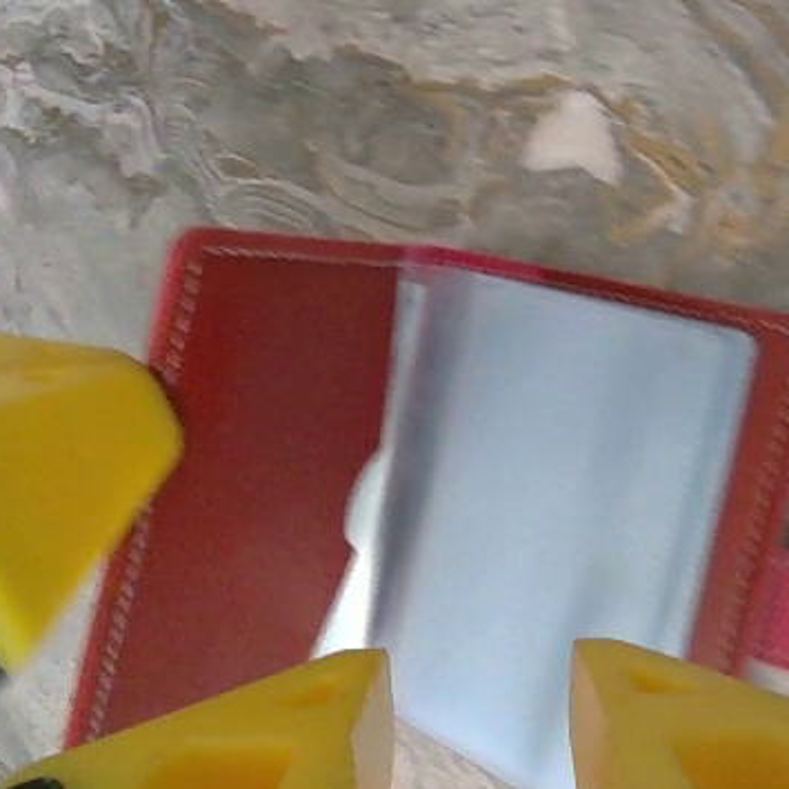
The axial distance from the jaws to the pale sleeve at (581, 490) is 3.0 inches.
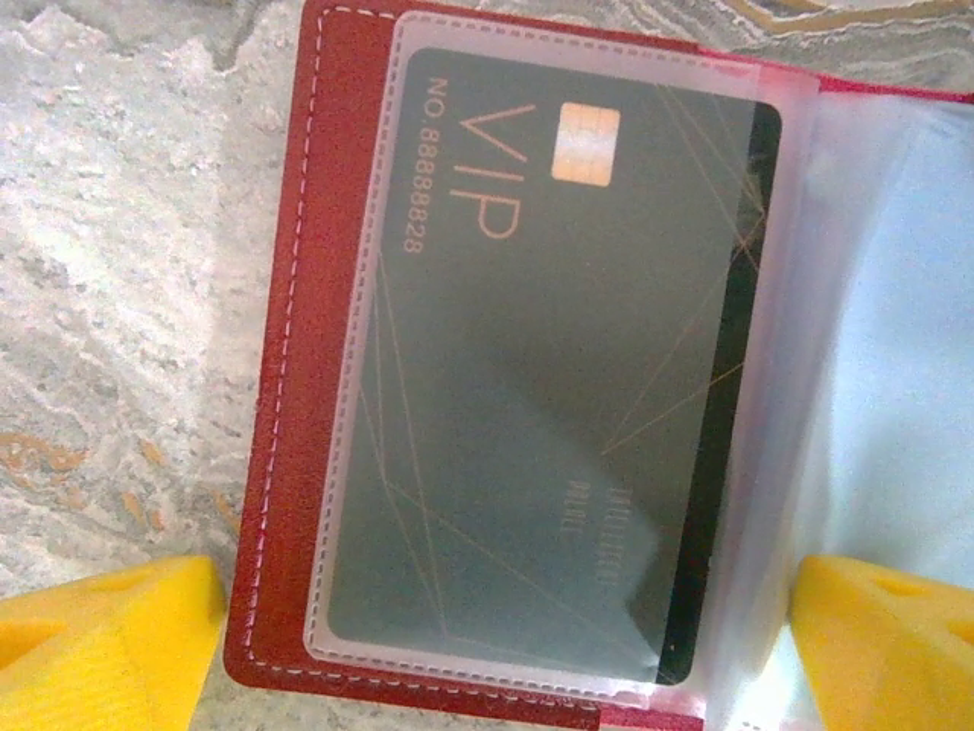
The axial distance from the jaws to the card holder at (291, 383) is 0.3 inches.
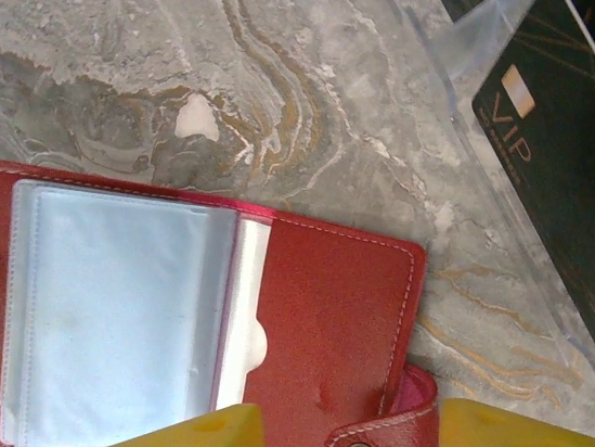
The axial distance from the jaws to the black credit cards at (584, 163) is 0.9 inches.
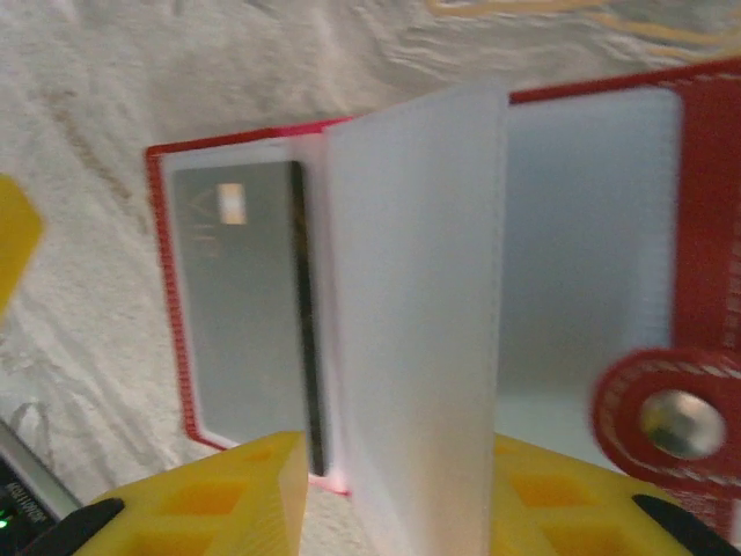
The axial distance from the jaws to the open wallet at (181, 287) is 2.4 inches.
